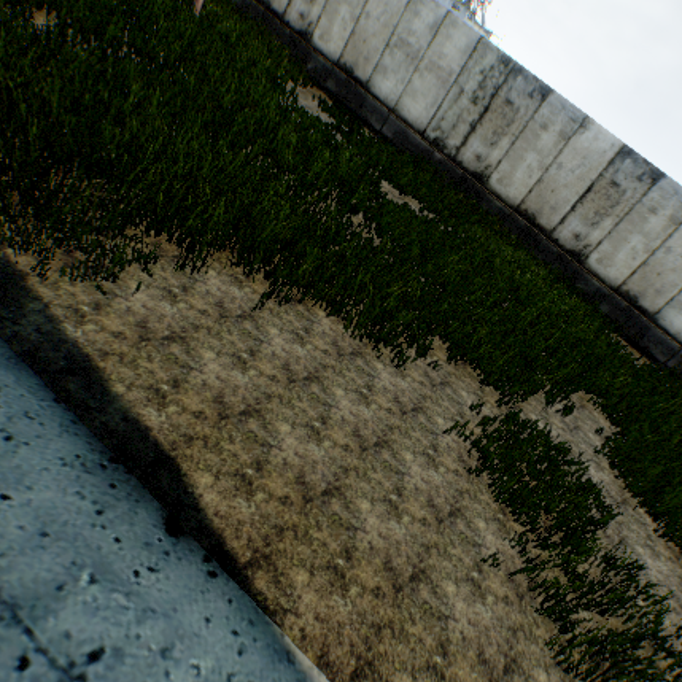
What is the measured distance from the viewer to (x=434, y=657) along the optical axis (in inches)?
139

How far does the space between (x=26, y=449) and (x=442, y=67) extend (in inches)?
615

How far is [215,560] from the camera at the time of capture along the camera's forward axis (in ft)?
10.8

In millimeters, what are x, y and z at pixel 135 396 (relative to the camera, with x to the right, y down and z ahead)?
(-1586, 449, 4031)

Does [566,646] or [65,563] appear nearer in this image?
[65,563]

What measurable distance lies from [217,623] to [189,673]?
1.20 ft

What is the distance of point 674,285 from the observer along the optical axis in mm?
13484

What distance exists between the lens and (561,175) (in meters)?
14.3

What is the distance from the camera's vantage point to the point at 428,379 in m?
6.66

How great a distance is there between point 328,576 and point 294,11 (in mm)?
18170

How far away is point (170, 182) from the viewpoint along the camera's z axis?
640 cm

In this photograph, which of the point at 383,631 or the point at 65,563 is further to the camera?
the point at 383,631

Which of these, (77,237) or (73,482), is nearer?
(73,482)

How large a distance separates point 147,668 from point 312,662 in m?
1.11

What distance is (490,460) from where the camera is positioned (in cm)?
562

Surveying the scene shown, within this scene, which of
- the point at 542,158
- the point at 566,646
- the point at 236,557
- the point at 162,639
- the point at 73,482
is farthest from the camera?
the point at 542,158

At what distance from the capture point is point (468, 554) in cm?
453

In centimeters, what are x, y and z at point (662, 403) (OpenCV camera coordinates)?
(696, 136, 1056)

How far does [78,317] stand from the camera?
14.4ft

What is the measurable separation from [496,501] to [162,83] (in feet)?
28.7

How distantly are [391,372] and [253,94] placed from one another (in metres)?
7.19

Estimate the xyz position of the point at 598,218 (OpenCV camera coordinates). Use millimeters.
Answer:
(7165, -3348, 14074)

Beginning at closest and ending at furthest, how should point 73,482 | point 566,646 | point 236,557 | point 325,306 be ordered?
1. point 73,482
2. point 236,557
3. point 566,646
4. point 325,306
